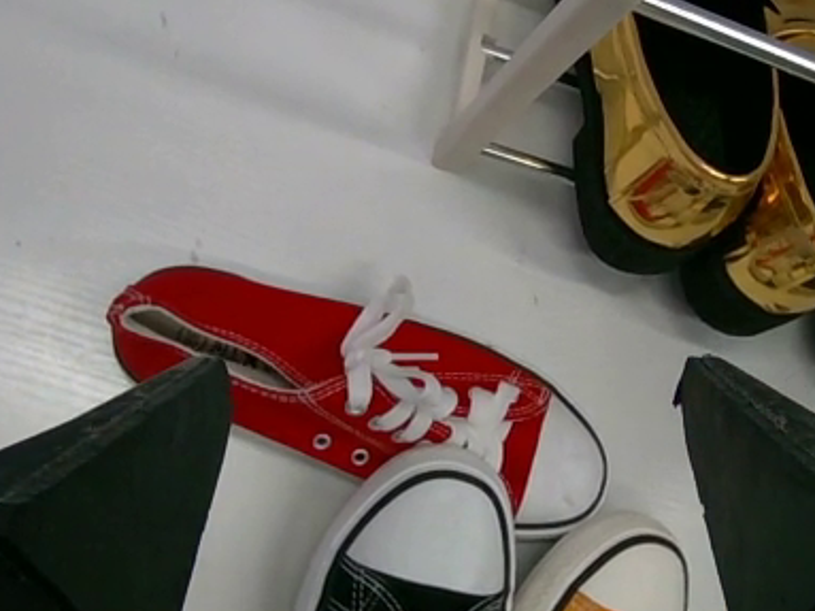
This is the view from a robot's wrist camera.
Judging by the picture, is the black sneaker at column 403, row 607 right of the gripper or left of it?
left

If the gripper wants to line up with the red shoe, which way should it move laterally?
left

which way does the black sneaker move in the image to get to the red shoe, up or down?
up

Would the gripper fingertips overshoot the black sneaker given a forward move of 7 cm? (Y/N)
Y

